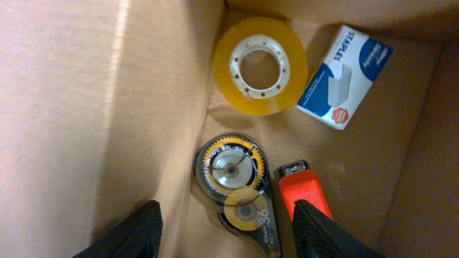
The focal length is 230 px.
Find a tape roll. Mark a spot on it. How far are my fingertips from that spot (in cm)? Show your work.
Where the fingertips would meet: at (227, 211), depth: about 9.5 cm
Tape roll: at (262, 35), depth: about 13.5 cm
Ahead = object depth - fingertip depth = 13.5 - 9.5 = 4.0 cm
Right of the fingertips: about 2.0 cm
Down from the fingertips: about -8.8 cm
Straight-line distance = sqrt(ahead^2 + right^2 + down^2) = sqrt(4.0^2 + 2.0^2 + (-8.8)^2) = 9.9 cm
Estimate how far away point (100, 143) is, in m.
0.07
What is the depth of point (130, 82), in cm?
7.1
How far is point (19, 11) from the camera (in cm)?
7.9
